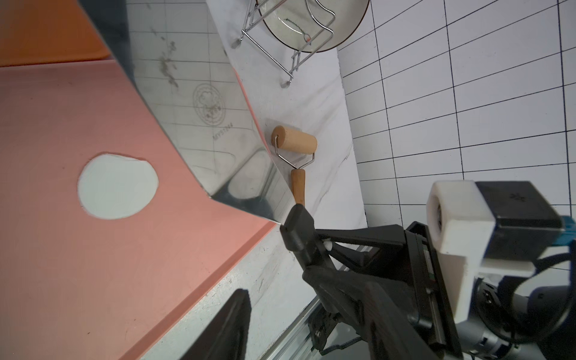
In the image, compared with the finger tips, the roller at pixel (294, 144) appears higher.
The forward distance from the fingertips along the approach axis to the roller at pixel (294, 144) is 0.31 meters.
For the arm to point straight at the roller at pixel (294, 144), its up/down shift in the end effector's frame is 0.03 meters down.
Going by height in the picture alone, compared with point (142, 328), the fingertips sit higher.
